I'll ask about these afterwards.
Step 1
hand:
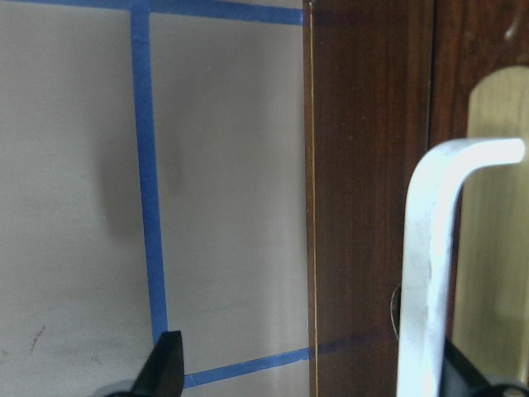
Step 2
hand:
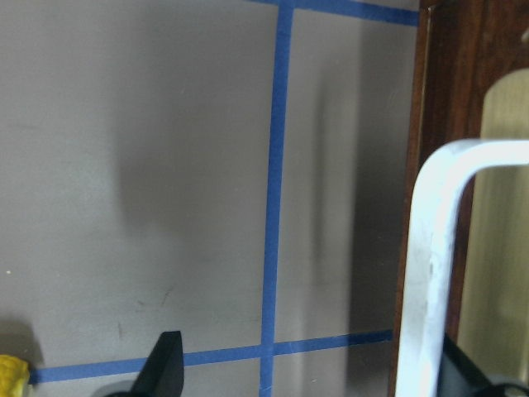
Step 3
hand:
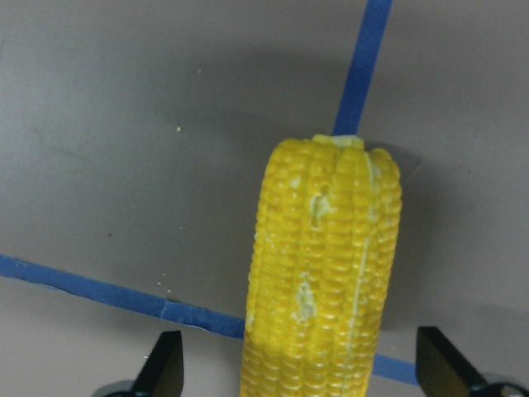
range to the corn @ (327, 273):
12.1 cm
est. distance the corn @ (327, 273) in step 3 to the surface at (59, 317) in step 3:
13.2 cm
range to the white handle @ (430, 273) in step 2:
13.2 cm
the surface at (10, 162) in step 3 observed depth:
17.0 cm
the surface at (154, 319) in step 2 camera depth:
25.2 cm
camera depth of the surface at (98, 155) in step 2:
22.3 cm
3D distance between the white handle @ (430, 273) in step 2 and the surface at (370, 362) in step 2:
20.9 cm
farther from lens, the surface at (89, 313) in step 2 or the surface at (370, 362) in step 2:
the surface at (370, 362) in step 2
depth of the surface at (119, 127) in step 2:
22.3 cm
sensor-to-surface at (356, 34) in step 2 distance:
25.3 cm
